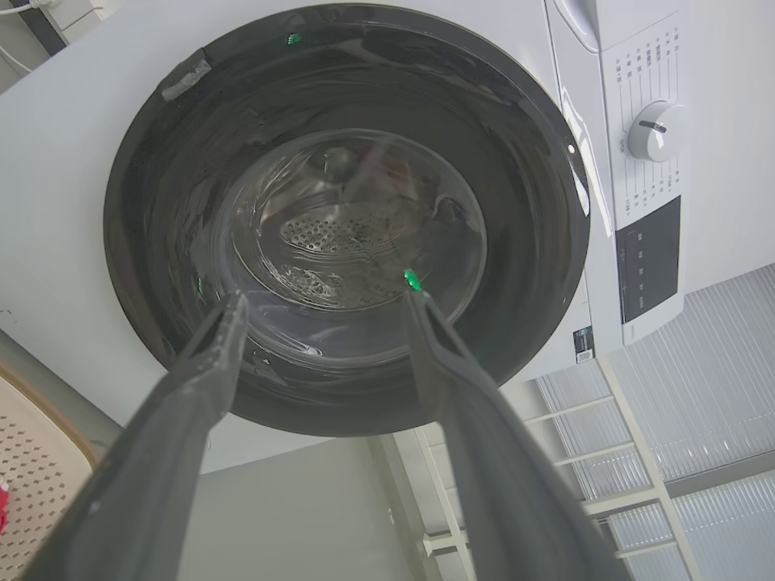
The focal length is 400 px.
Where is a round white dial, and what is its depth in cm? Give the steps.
Pixel: (656, 130)
Edge pixels: (652, 161), (664, 101)
Apparent size = √((664 - 652)² + (161 - 101)²) = 61 px
Actual size ≈ 6.1 cm
Depth = focal length × actual size / apparent size = 400 × 6.1 / 61 = 40.0 cm
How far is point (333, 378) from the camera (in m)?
0.527
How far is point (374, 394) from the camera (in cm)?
52.3
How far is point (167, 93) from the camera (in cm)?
32.0
